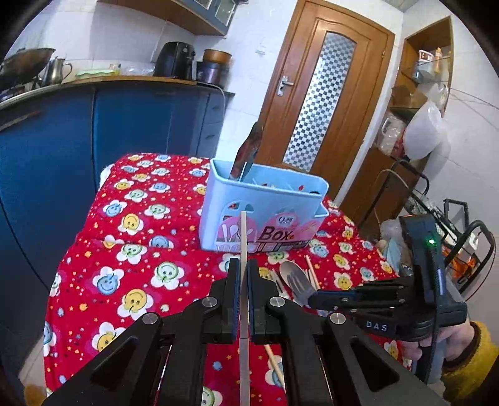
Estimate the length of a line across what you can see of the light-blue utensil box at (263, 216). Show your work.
True span ~ 12.5 cm
Edge pixels: (259, 251), (270, 167)
Apparent span = sqrt((270 - 259)**2 + (251 - 167)**2) = 85 px
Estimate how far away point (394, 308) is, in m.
0.115
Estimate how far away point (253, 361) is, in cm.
14.9
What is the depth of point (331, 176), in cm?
153.3
